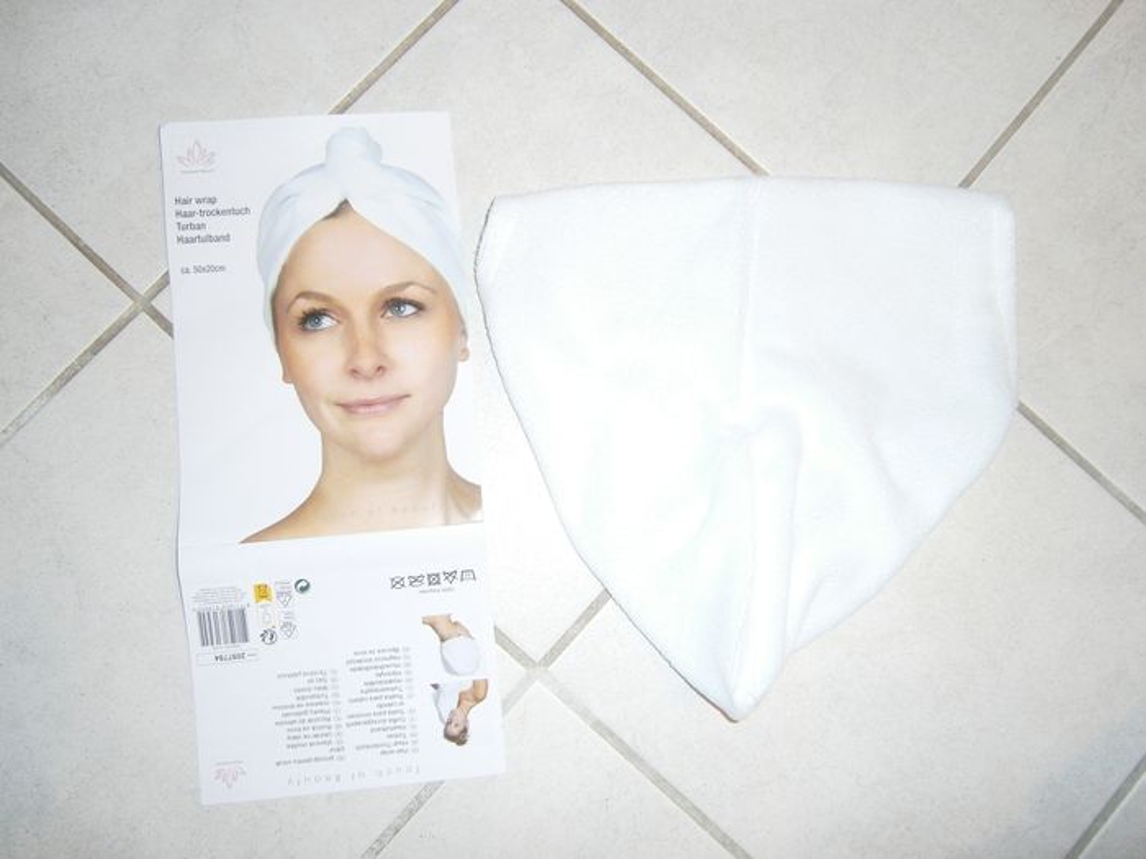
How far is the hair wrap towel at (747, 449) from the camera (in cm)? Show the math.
Endpoints: (484, 327), (1017, 327)
Physical size ≈ 31.7 cm
Size in the image = 1017 - 484 = 533 px
Focal length ≈ 860 px
Depth = focal length · physical size / size in the image = 860 · 31.7 / 533 = 51.1 cm
